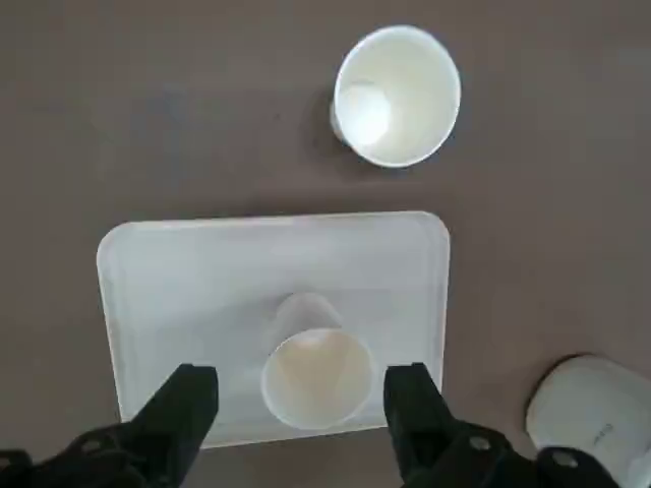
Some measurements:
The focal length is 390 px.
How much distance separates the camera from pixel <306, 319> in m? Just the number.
0.305
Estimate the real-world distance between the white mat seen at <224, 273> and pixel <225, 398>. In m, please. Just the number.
0.121
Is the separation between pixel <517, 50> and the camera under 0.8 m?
Yes
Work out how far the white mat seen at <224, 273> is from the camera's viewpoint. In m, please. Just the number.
0.343
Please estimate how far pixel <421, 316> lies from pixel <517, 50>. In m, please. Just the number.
0.255
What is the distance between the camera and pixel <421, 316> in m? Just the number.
0.379
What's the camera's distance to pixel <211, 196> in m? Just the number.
0.331
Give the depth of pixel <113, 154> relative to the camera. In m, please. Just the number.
0.313
